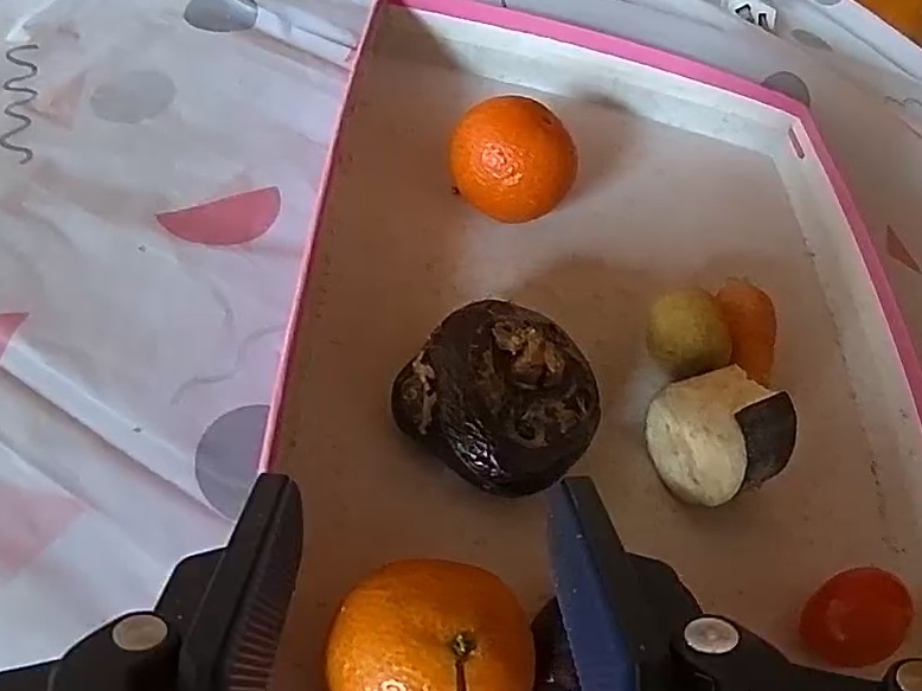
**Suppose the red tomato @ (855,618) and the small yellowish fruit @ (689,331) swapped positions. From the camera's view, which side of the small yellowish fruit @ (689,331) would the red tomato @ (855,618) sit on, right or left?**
Left.

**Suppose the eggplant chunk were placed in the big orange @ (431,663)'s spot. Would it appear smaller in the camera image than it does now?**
No.

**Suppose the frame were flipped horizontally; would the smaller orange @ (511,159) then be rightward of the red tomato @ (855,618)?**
Yes.

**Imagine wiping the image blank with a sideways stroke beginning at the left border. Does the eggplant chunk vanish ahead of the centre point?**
No.

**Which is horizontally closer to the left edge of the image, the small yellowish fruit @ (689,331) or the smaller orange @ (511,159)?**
The smaller orange.

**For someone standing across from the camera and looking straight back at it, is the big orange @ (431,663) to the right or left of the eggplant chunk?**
Right.

